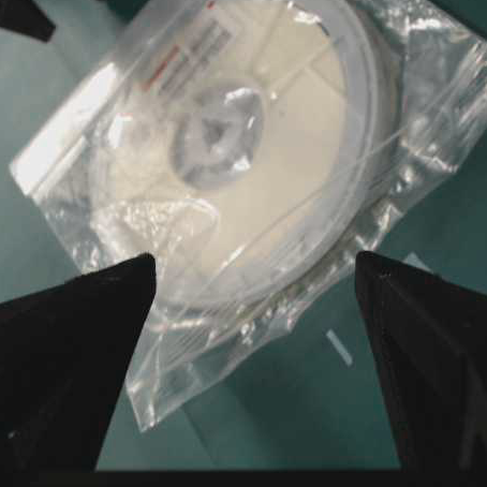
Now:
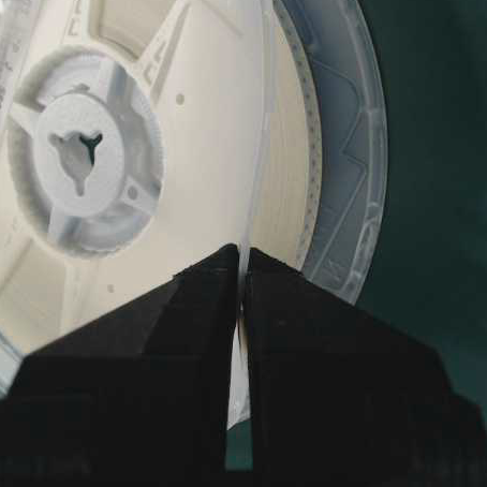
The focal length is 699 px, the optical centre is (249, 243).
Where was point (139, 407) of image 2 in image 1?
on the gripper
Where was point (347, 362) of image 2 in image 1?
on the gripper
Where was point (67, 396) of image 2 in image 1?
on the gripper
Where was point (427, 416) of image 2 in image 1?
on the gripper
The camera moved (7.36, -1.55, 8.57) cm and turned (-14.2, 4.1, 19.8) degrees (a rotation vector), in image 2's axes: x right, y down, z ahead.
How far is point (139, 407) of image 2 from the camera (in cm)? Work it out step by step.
Same point in image 1: it moves with the camera, so can't triangulate
Estimated depth ≈ 7.9 cm
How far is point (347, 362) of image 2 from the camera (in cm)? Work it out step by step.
Same point in image 1: it moves with the camera, so can't triangulate
Estimated depth ≈ 8.4 cm
